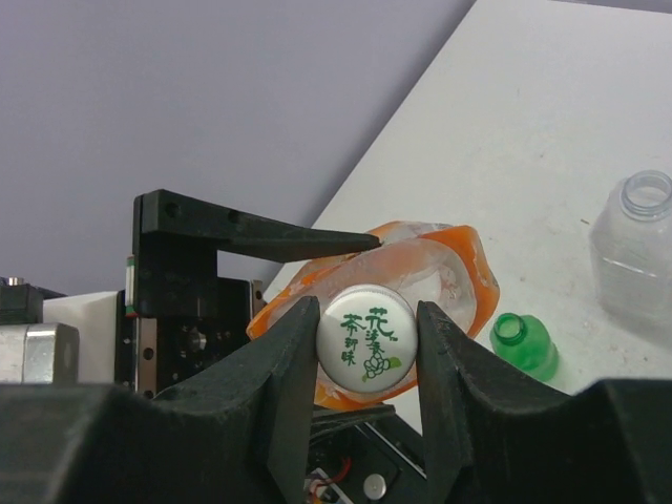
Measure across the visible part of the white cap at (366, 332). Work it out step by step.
Real size ≈ 2.9 cm
Edges: (366, 285), (366, 393)
Size in pixels = 393 − 285 = 108 px
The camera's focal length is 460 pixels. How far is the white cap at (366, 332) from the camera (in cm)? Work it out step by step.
Depth = focal length × real size / size in pixels = 460 × 2.9 / 108 = 12.4 cm
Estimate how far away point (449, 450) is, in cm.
8.0
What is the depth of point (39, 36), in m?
0.438
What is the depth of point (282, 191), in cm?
73.6
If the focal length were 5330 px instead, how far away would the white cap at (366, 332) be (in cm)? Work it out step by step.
Depth = focal length × real size / size in pixels = 5330 × 2.9 / 108 = 143.1 cm
